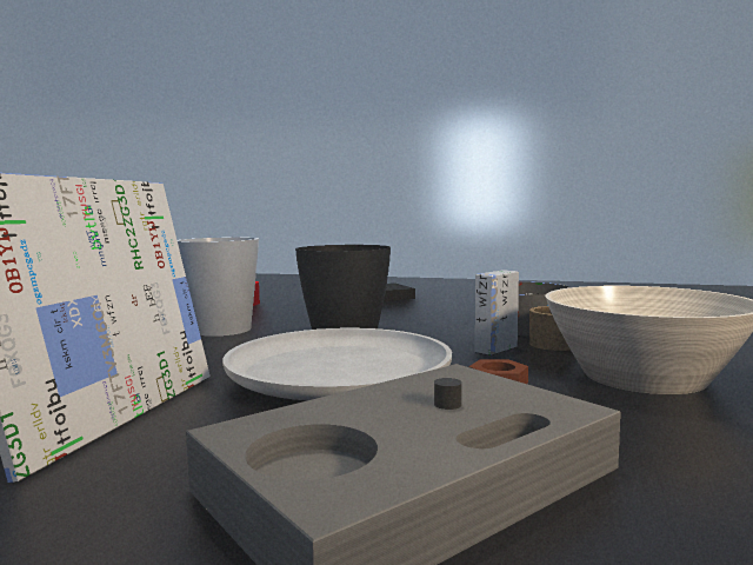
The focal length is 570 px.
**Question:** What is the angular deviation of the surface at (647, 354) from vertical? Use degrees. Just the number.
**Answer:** 28

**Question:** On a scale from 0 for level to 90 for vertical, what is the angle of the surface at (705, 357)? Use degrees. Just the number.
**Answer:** 62

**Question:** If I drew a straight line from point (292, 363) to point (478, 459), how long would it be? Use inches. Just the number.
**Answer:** 9

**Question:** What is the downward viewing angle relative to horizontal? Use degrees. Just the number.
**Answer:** 7

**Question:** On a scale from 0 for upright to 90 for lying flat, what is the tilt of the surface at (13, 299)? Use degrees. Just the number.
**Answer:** 12

